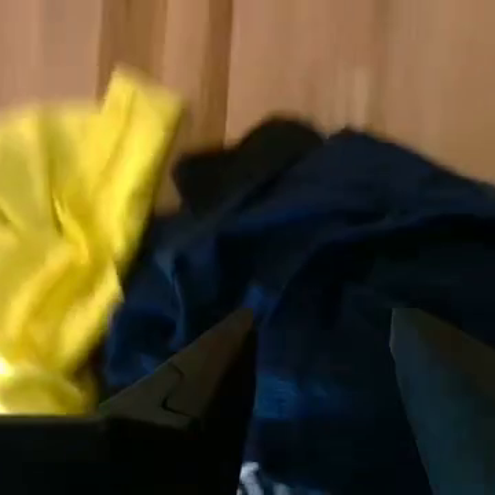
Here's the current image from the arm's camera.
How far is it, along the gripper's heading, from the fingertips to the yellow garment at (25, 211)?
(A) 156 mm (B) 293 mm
(A) 156 mm
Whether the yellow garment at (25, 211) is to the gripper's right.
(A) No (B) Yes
(A) No
